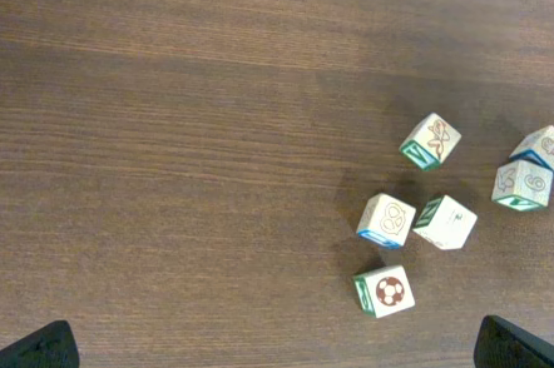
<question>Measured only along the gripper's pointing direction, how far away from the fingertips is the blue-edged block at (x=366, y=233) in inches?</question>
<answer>7.8 inches</answer>
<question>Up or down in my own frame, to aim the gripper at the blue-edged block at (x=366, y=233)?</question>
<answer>down</answer>
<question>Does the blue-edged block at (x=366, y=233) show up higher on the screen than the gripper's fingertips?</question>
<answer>yes</answer>
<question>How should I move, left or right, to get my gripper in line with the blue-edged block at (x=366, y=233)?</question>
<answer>right</answer>
